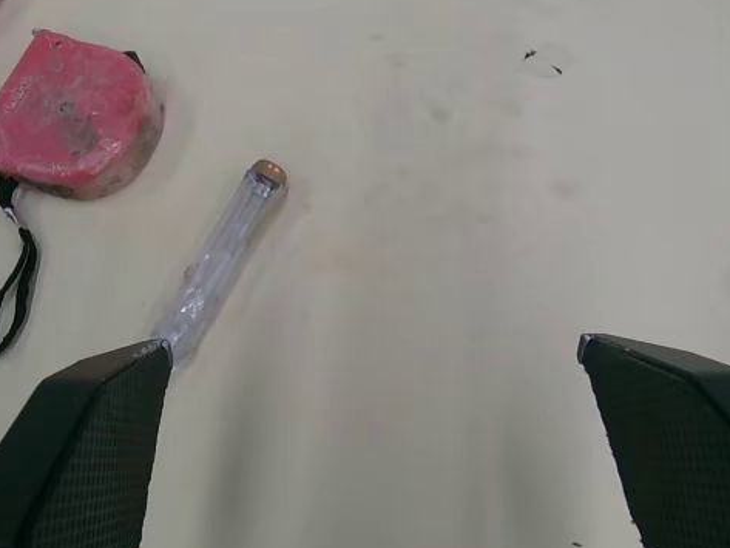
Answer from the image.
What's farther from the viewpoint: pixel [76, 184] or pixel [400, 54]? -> Pixel [400, 54].
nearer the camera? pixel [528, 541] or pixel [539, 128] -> It looks like pixel [528, 541] is nearer.
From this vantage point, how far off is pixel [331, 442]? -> Its depth is about 7.0 inches.
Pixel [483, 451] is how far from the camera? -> The camera is 6.8 inches from pixel [483, 451].
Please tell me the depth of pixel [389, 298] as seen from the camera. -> Roughly 7.7 inches from the viewpoint.
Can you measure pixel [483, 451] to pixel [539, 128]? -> About 4.5 inches, straight-line.
